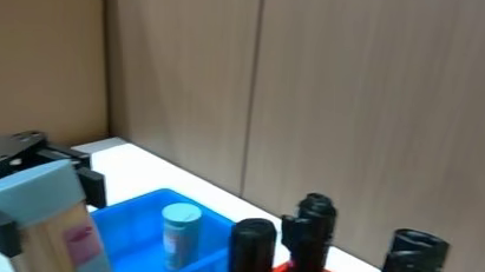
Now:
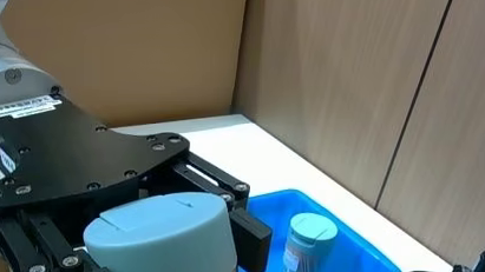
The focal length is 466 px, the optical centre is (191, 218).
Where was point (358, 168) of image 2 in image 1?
[221, 167]
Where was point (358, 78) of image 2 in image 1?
[206, 91]
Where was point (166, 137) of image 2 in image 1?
[29, 133]
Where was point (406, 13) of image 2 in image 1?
[231, 35]
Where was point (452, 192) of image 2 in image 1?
[292, 172]
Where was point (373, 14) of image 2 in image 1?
[208, 38]
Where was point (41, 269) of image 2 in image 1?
out of view
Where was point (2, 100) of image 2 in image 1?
out of view
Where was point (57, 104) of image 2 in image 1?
out of view
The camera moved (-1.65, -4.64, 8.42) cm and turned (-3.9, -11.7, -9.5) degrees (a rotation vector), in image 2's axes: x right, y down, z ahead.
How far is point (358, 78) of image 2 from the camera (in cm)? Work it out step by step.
Same point in image 1: (206, 91)
Lens distortion: small
With the camera's turn undone = (206, 91) rotated by (3.9, 11.7, 9.5) degrees = (329, 64)
Shift in x = 329 - 358 = -29 px
Pixels from centre = 329 - 191 = 138 px
Depth = (focal length * move right - pixels from centre * move ahead) / shift = (466 * (-1.65) - 138 * 8.42) / (-29) = (-768.9 - 1161.96) / (-29) = -1930.86 / (-29) = 66.6 cm
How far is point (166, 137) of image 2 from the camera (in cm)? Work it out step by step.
Same point in image 1: (29, 133)
Lens distortion: small
With the camera's turn undone = (29, 133) rotated by (3.9, 11.7, 9.5) degrees = (146, 87)
Shift in y = 87 - 137 = -50 px
Pixels from centre = 87 - 218 = -131 px
Depth = (focal length * move down - pixels from centre * move ahead) / shift = (466 * (-4.64) - (-131) * 8.42) / (-50) = (-2162.24 - (-1103.02)) / (-50) = -1059.22 / (-50) = 21.2 cm
